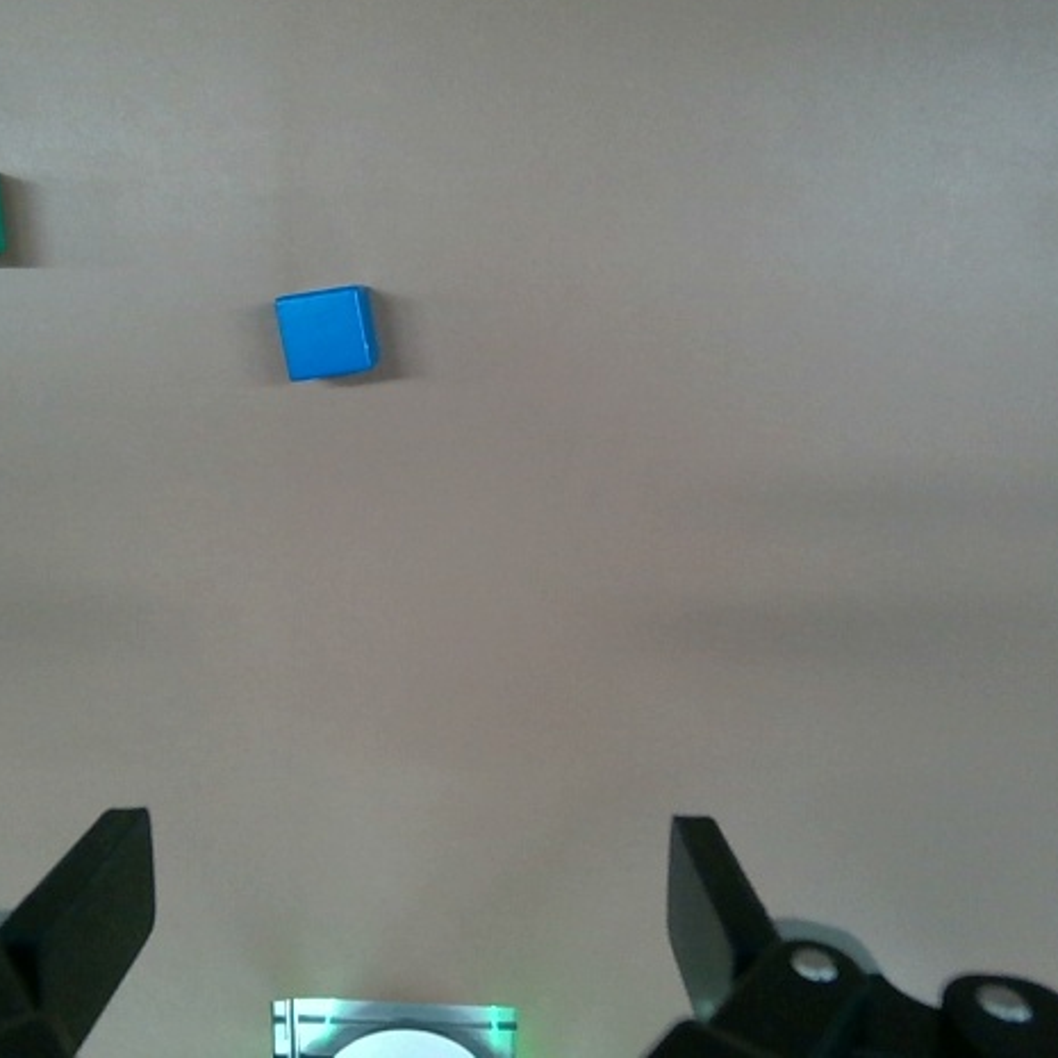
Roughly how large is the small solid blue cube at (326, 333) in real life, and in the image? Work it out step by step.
Real size ≈ 5.4 cm
Edge pixels: (283, 341), (373, 325)
Apparent size = sqrt((373 - 283)^2 + (341 - 325)^2) = 91 px
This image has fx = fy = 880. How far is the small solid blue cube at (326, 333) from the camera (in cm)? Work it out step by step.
Depth = focal length * real size / apparent size = 880 * 5.4 / 91 = 52.2 cm
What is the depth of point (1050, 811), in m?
0.650
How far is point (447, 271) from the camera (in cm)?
55.2
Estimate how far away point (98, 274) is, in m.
0.552
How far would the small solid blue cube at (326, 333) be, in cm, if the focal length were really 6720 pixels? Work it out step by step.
Depth = focal length * real size / apparent size = 6720 * 5.4 / 91 = 398.8 cm
